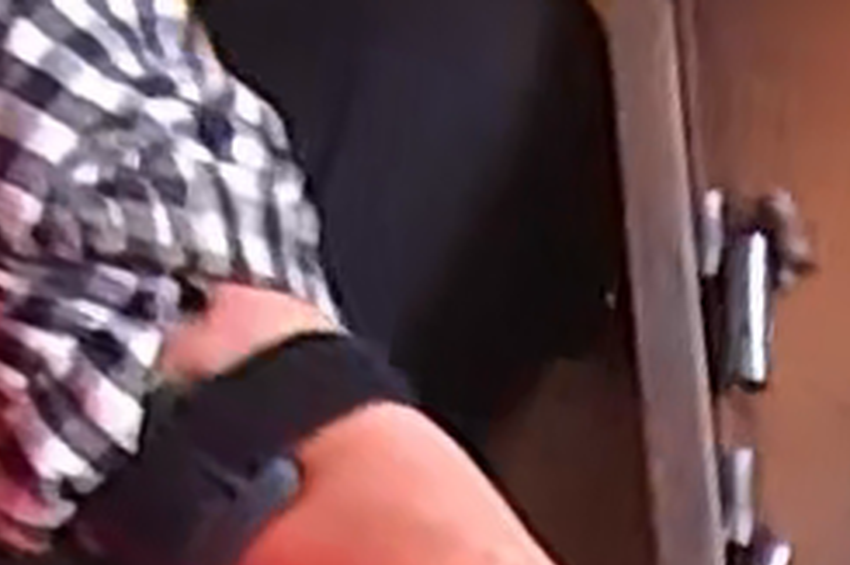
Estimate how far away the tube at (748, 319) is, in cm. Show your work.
Edge pixels: (749, 231), (747, 389)
Physical size ~ 4.2 cm
Size in pixels = sqrt((749 - 747)**2 + (389 - 231)**2) = 158 px
Focal length ~ 2110 px
Distance from the camera = focal length * physical size / size in pixels = 2110 * 4.2 / 158 = 56.1 cm
